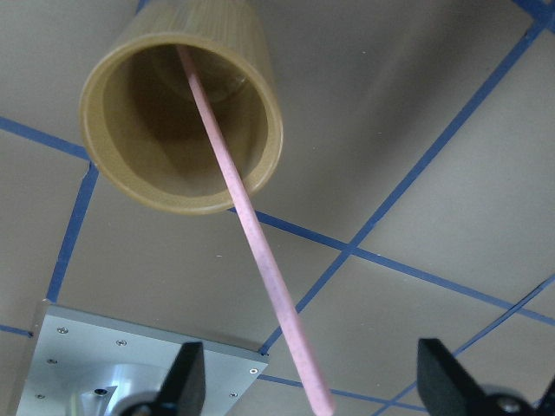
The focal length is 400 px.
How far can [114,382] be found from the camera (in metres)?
0.45

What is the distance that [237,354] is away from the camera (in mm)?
467

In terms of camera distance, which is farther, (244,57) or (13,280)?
(13,280)

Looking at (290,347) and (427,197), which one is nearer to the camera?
(290,347)

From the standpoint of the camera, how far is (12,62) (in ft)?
0.85

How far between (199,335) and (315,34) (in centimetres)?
33.7

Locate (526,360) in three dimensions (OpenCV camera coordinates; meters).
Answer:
(0.337, 0.209, 0.546)

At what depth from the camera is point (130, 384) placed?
0.45 meters

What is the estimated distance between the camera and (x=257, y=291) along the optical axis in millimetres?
414

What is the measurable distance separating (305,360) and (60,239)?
29.2 centimetres

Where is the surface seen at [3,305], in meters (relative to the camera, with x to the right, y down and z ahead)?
(-0.273, 0.097, 0.397)

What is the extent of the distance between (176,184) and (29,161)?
0.582ft

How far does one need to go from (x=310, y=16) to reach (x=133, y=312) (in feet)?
1.08

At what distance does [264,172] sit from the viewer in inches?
7.12

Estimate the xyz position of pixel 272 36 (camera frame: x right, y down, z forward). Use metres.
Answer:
(-0.004, -0.112, 0.264)

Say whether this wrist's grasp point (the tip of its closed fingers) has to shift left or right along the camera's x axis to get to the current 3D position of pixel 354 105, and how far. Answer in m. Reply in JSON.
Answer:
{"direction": "right", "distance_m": 0.044}

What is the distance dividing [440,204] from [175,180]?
255 mm

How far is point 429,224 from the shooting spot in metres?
0.38

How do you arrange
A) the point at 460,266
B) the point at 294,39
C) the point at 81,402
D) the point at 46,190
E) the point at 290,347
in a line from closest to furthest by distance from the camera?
the point at 290,347, the point at 294,39, the point at 46,190, the point at 460,266, the point at 81,402

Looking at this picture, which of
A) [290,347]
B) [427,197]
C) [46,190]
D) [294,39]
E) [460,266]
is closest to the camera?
[290,347]

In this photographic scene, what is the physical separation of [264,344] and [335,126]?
283 mm

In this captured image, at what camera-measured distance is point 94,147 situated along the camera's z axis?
16.5 centimetres

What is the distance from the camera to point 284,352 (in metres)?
0.49

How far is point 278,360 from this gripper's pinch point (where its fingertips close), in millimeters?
360

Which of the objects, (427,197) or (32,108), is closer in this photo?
(32,108)

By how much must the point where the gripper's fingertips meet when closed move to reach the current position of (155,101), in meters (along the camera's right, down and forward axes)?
(-0.087, -0.122, 0.084)

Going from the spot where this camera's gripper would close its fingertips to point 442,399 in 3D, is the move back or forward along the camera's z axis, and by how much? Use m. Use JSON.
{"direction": "back", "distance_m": 0.034}
